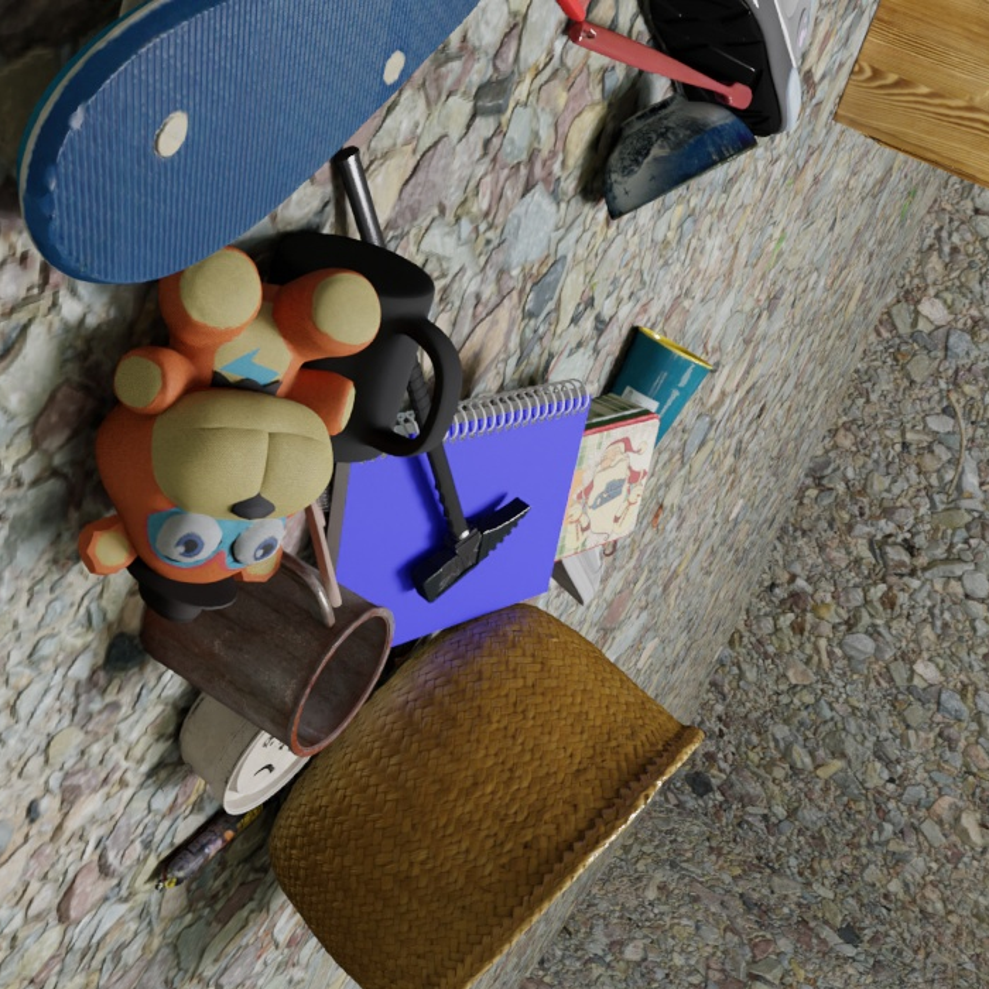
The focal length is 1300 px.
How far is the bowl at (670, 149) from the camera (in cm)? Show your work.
Edge pixels: (607, 210), (753, 132)
Physical span parallel to the image plane: about 11.7 cm
Span in pixels = sqrt((753 - 607)^2 + (210 - 132)^2) = 166 px
Depth = focal length * physical span / span in pixels = 1300 * 11.7 / 166 = 91.6 cm
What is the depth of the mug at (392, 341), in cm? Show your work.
Edge pixels: (330, 234), (417, 455)
Physical span parallel to the image plane: about 11.5 cm
Span in pixels = sqrt((417 - 330)^2 + (455 - 234)^2) = 238 px
Depth = focal length * physical span / span in pixels = 1300 * 11.5 / 238 = 62.8 cm
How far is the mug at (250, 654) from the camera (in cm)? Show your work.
Edge pixels: (149, 608), (341, 732)
Physical span parallel to the image plane: about 12.1 cm
Span in pixels = sqrt((341 - 149)^2 + (732 - 608)^2) = 229 px
Depth = focal length * physical span / span in pixels = 1300 * 12.1 / 229 = 68.7 cm
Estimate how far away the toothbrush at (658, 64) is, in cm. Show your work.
Edge pixels: (567, 27), (751, 100)
Physical span parallel to the image plane: about 12.9 cm
Span in pixels = sqrt((751 - 567)^2 + (100 - 27)^2) = 198 px
Depth = focal length * physical span / span in pixels = 1300 * 12.9 / 198 = 84.7 cm
